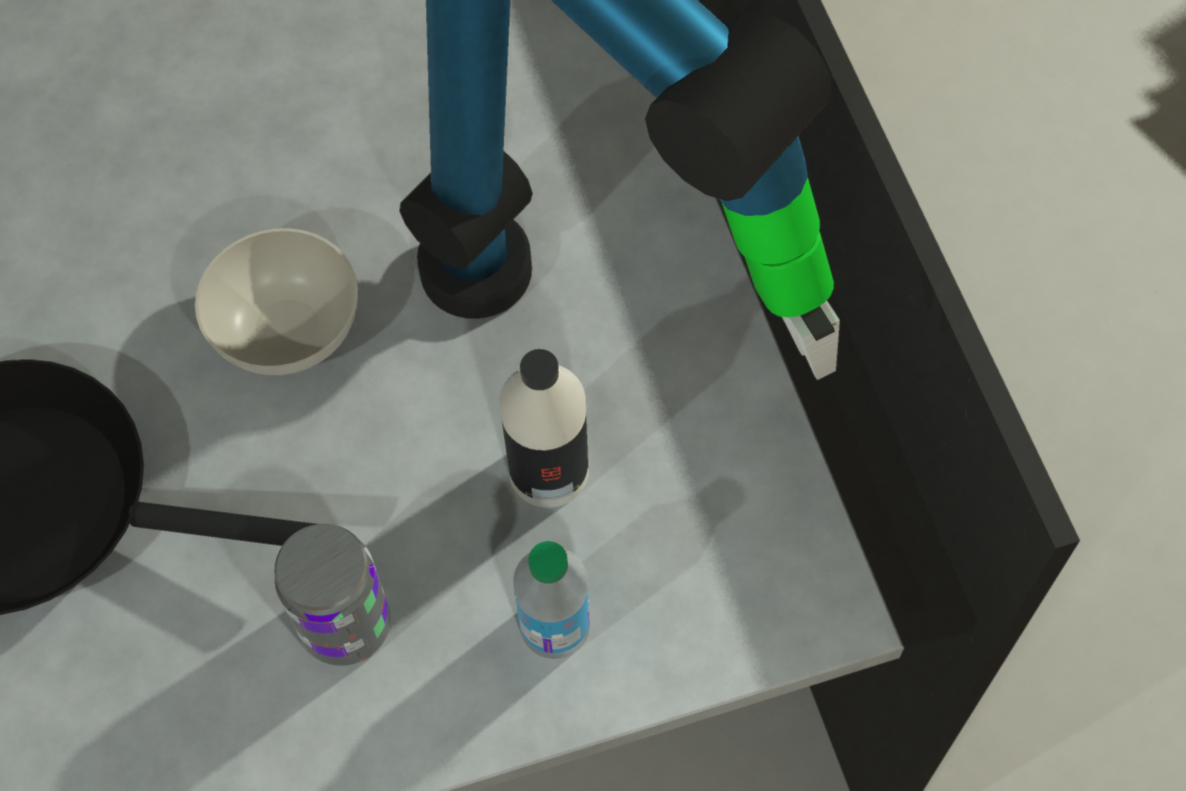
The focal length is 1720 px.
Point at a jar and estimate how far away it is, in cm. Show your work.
Position in the image: (332, 594)
Edge pixels: (286, 611), (378, 578)
Apparent size = sqrt((378 - 286)^2 + (611 - 578)^2) = 98 px
True size ≈ 7.5 cm
Depth = focal length * true size / apparent size = 1720 * 7.5 / 98 = 131.6 cm
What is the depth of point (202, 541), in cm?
148.4
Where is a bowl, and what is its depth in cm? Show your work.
Position in the image: (277, 301)
Edge pixels: (195, 301), (357, 301)
Apparent size = 357 - 195 = 162 px
True size ≈ 14.3 cm
Depth = focal length * true size / apparent size = 1720 * 14.3 / 162 = 151.8 cm
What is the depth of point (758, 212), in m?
1.099
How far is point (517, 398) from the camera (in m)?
1.361
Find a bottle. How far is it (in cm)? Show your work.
Position in the image: (545, 431)
Edge pixels: (503, 431), (585, 425)
Apparent size = sqrt((585 - 503)^2 + (431 - 425)^2) = 82 px
True size ≈ 6.7 cm
Depth = focal length * true size / apparent size = 1720 * 6.7 / 82 = 140.5 cm
